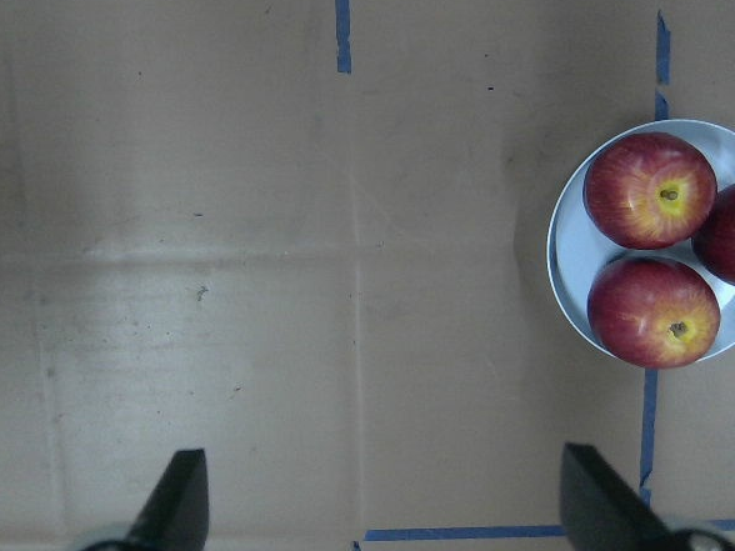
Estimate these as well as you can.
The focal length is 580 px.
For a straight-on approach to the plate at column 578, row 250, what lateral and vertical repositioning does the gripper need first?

16.7 cm to the right; 3.1 cm up

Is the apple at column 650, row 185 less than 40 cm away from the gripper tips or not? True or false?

true

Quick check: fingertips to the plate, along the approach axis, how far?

approx. 28.3 cm

